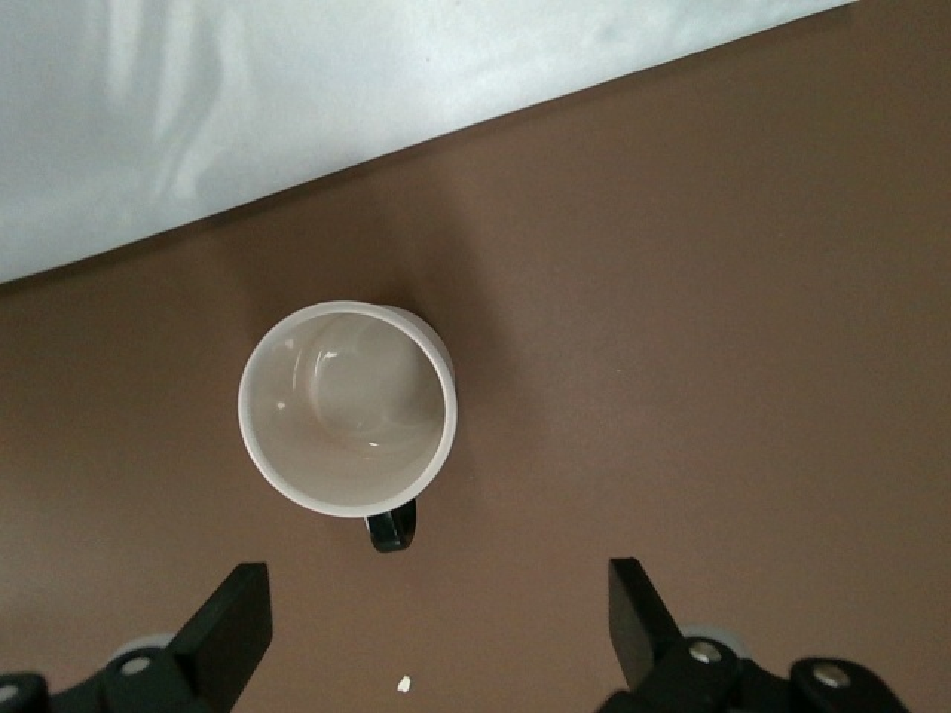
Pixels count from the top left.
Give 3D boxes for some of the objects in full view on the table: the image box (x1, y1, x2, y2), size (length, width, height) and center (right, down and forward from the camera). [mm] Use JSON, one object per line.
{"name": "white mug", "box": [238, 302, 458, 551], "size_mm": [105, 97, 84], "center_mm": [-57, 22, 290]}

